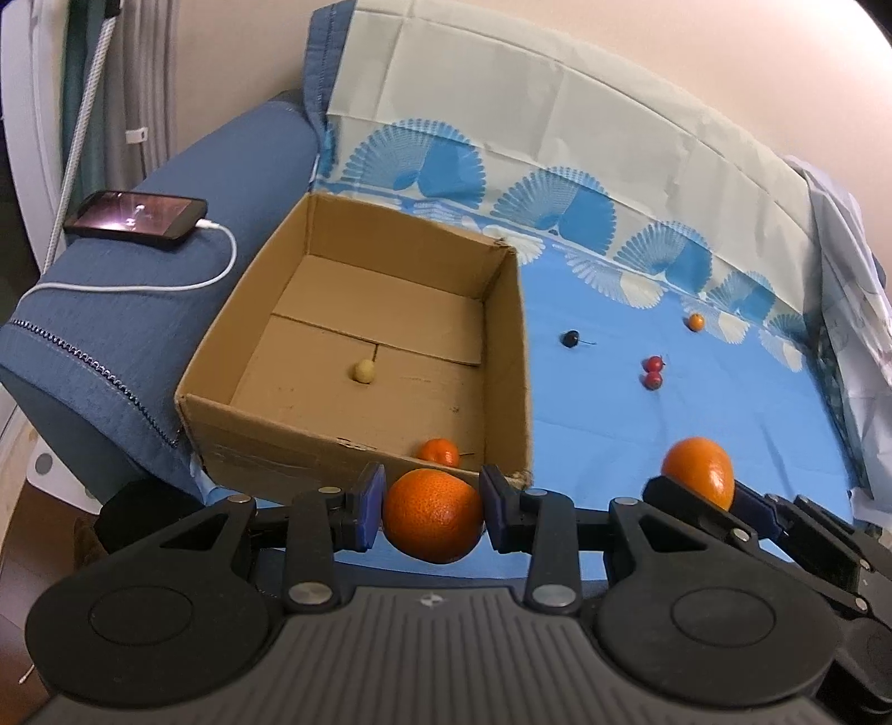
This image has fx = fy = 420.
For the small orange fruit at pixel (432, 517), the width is 3.2 cm.
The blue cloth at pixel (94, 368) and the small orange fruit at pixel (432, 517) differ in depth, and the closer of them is the small orange fruit.
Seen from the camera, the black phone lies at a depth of 32.1 cm.
